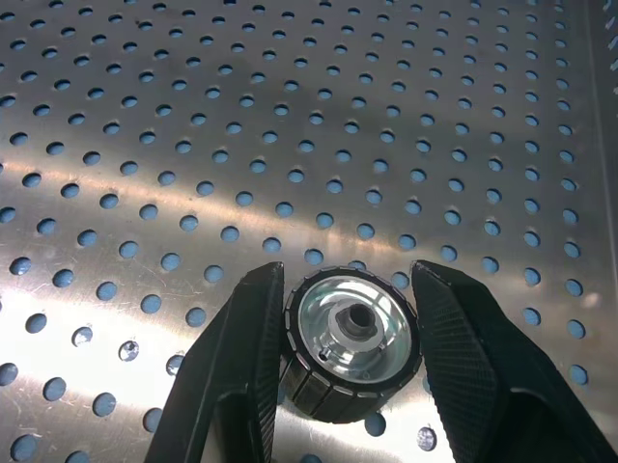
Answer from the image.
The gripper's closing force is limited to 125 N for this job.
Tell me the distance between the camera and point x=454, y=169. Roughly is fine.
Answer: 189 mm.
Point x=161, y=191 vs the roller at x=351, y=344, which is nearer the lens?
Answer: The roller at x=351, y=344.
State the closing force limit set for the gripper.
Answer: The closing force is limited to 125 N.
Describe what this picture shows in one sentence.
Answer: Two black gripper fingers are on either side of a round part with a ribbed black rim and a silver, hollowed center, above a shiny metal surface full of holes.
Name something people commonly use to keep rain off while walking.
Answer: An umbrella
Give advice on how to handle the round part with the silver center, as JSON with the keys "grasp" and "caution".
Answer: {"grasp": "Close both fingers evenly on opposite sides of the ribbed black rim", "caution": "Use moderate force and avoid scraping the silver center"}
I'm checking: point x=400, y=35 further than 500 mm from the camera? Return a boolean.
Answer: False
